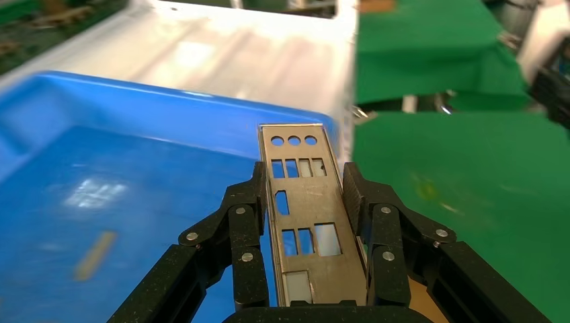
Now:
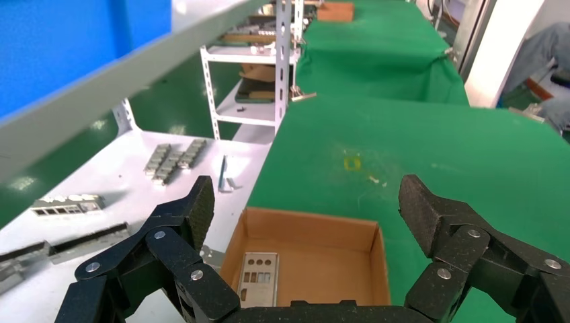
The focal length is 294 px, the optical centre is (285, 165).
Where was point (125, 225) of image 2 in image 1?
hidden
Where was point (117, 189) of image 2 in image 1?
hidden
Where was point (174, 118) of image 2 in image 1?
hidden
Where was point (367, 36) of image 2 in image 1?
[412, 27]
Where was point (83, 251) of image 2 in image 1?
hidden
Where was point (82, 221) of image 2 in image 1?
hidden
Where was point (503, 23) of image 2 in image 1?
out of view
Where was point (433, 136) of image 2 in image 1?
[499, 153]
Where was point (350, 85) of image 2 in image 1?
[399, 80]
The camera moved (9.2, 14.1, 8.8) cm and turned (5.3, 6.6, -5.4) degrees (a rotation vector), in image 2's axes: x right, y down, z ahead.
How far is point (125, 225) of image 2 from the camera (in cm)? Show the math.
Match in image 1: hidden, so can't triangulate
Estimated depth ≈ 56.4 cm
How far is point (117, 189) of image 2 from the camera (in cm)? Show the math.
Match in image 1: hidden, so can't triangulate
Estimated depth ≈ 67.9 cm
